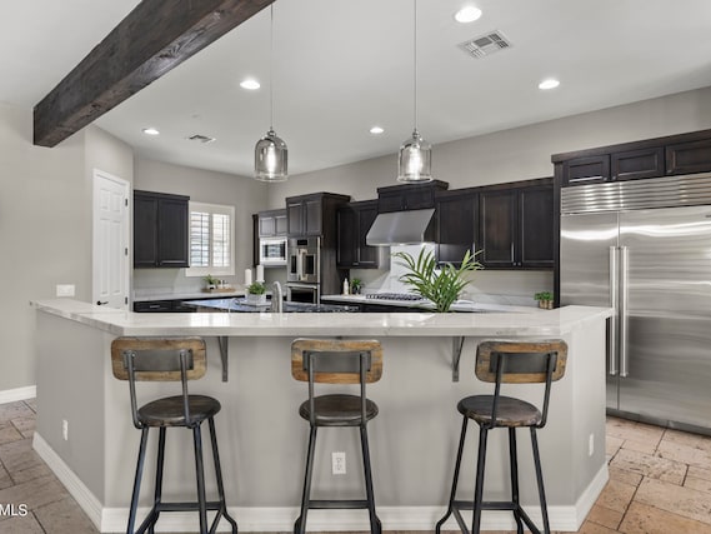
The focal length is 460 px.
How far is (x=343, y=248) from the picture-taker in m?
6.74

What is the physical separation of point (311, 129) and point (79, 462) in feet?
12.9

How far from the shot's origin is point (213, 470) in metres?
2.33

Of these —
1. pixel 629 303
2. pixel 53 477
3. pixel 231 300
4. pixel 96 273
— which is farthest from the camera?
pixel 231 300

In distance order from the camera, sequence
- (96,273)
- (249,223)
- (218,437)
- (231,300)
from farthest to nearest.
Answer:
1. (249,223)
2. (231,300)
3. (96,273)
4. (218,437)

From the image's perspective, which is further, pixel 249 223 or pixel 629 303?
pixel 249 223

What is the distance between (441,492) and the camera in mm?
2366

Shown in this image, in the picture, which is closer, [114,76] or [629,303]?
[114,76]

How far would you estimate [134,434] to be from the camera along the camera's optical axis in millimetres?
2308

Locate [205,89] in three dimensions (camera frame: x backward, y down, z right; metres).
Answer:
(-4.01, -1.57, -1.32)

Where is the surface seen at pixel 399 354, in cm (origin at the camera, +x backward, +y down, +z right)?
(-235, 45, 22)

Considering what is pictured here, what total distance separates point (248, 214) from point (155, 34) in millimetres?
5693

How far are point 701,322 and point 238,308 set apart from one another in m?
4.35

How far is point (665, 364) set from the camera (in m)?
3.78

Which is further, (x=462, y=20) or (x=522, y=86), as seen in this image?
(x=522, y=86)

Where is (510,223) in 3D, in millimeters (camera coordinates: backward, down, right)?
(-4994, -470, 1662)

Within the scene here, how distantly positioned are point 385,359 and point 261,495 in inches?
36.9

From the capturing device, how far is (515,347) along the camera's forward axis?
1.91m

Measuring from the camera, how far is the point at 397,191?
5960 mm

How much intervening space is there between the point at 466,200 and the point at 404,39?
251 centimetres

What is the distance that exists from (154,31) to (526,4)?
7.10ft

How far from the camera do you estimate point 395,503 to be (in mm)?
2358

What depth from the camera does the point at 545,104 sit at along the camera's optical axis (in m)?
4.48
